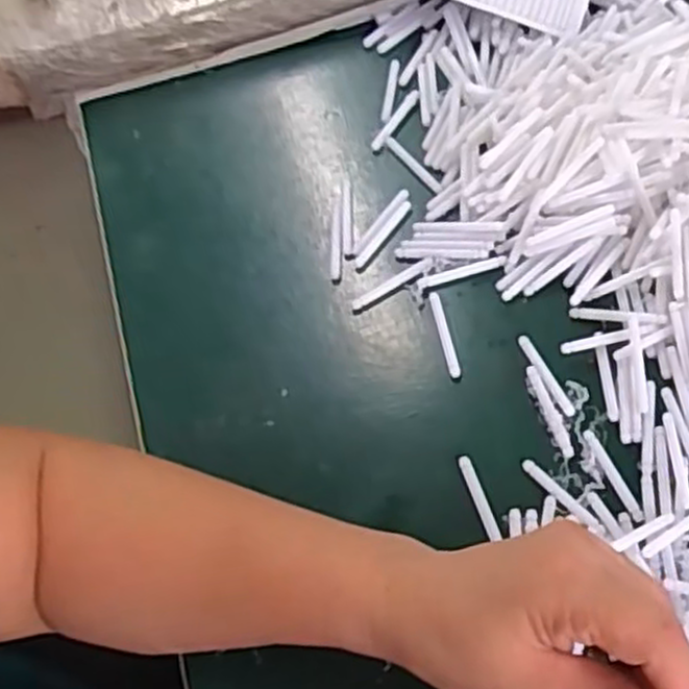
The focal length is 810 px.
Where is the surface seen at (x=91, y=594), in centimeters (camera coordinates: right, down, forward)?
(-10.7, 11.1, 37.6)

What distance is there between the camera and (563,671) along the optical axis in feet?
0.917

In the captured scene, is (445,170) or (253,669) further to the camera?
(445,170)

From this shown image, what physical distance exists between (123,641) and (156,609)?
3.7 centimetres

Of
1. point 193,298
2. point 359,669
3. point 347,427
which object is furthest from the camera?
point 193,298

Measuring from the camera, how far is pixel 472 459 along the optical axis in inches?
17.19

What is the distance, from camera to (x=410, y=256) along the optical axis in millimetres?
512

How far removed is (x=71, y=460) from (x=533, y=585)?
9.00 inches

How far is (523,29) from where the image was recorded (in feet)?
1.922

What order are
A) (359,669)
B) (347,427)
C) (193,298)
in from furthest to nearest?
(193,298) > (347,427) > (359,669)

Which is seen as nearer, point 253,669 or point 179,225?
point 253,669

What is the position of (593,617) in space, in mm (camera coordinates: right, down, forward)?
(86, 95, 263)

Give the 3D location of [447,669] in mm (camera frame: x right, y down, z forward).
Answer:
(39, 123, 295)

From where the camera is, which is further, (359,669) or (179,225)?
(179,225)

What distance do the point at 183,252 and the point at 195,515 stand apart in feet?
0.694

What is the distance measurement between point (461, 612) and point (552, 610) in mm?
36

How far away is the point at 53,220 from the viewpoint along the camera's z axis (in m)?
1.474

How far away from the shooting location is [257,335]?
19.61 inches

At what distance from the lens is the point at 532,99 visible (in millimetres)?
535

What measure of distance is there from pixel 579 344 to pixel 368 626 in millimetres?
221

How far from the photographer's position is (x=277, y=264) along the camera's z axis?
20.63 inches

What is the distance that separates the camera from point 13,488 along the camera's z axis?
0.379m

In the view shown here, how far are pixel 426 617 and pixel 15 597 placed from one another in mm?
195
